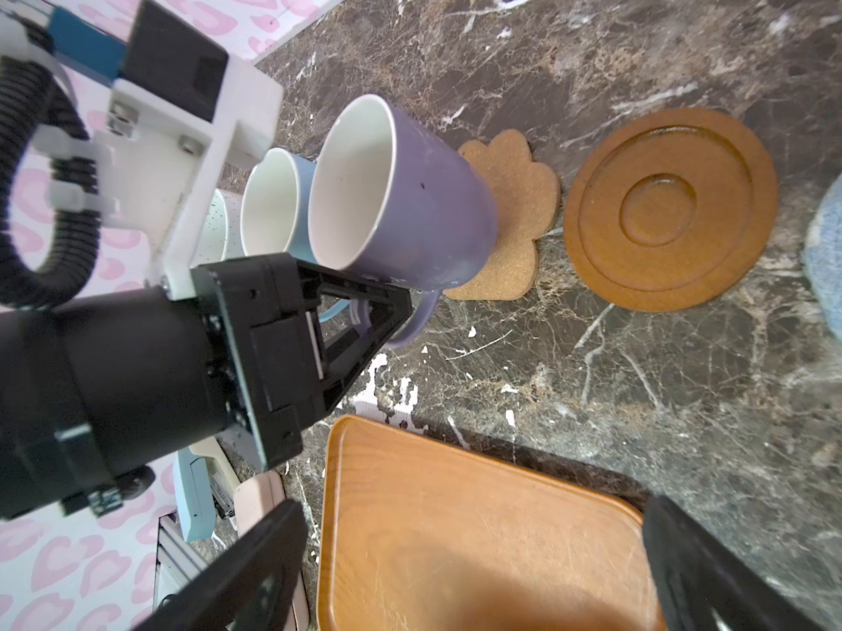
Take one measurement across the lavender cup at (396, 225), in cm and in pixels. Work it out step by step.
Physical span ≈ 11.0 cm
Edges: (321, 152), (458, 285)
Span in the image = √((458 - 321)² + (285 - 152)²) = 191 px
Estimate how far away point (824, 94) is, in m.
0.174
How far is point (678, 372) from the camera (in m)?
0.203
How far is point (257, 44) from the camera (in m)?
0.522
